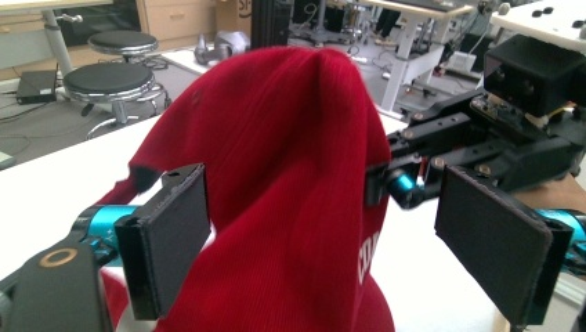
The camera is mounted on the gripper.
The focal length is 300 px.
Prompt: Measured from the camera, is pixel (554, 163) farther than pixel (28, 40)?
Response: No.

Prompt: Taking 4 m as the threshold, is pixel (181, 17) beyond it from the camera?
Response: No.

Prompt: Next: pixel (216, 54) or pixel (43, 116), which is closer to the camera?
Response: Pixel (43, 116).

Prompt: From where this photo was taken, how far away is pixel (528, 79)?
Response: 0.16 m.

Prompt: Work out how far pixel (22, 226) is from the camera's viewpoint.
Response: 0.33 m.

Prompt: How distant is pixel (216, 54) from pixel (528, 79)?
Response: 2.50 m.

